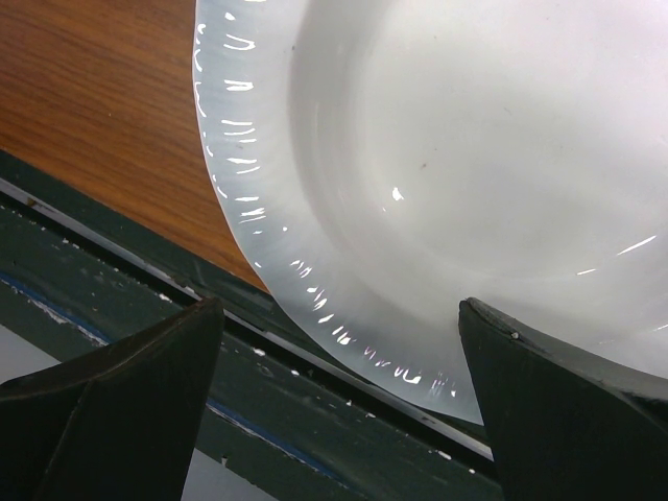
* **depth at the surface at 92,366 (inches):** 3.3
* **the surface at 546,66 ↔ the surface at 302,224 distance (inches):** 3.7
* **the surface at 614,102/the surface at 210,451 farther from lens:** surface at 210,451
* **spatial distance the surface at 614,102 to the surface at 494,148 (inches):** 1.4
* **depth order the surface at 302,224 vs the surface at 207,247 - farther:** surface at 207,247
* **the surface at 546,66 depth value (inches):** 5.0
